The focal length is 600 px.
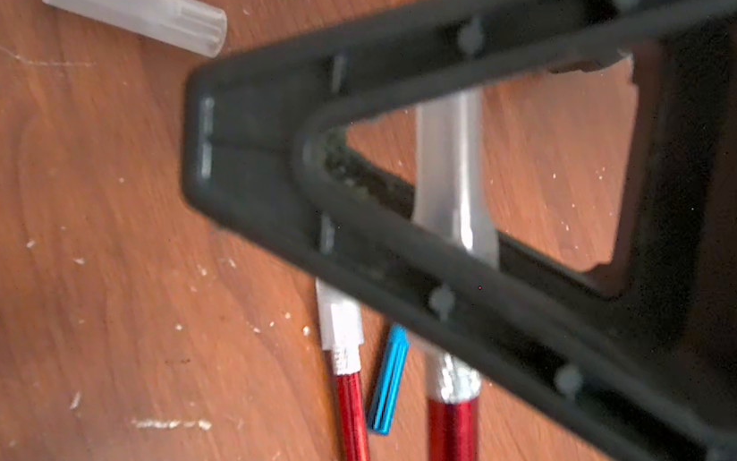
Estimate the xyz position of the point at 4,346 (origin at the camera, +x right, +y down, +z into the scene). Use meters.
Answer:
(-0.071, 0.021, 0.133)

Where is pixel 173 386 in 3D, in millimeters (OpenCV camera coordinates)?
(-46, 35, 156)

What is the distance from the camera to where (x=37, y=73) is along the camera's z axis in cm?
14.7

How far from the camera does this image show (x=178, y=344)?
0.16 metres

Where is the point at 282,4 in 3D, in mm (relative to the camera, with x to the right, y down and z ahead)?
(-27, -69, 203)

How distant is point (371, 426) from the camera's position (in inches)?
7.64

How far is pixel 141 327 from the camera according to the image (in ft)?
0.50

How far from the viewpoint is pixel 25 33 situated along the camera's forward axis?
146mm

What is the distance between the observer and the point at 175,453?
15.4cm

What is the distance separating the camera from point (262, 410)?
0.564 ft

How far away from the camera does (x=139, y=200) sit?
0.519ft

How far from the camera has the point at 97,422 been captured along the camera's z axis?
143 millimetres
